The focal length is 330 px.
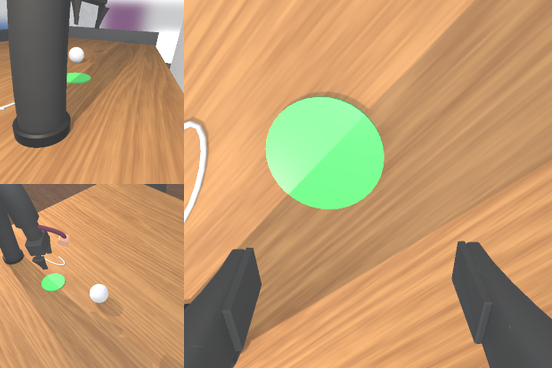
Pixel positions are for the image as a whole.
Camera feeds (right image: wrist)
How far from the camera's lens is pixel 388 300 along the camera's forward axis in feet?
1.055

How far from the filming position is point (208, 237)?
30.4 cm

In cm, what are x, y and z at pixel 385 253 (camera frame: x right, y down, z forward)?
(1.6, 6.2, 29.7)

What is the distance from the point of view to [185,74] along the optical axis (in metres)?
0.238

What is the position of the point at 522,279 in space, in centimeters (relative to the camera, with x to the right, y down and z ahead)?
(13.5, 8.4, 29.9)

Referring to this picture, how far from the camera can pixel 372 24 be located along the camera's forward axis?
216mm

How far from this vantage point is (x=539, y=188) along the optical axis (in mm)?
260

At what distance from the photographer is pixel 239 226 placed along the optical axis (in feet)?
0.971

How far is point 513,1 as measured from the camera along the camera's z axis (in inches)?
8.10

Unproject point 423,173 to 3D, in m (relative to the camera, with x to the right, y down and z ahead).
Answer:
(0.044, -0.009, 0.261)

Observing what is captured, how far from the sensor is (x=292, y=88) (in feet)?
0.781

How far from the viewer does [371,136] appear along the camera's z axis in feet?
0.807

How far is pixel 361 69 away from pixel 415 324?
0.249 m
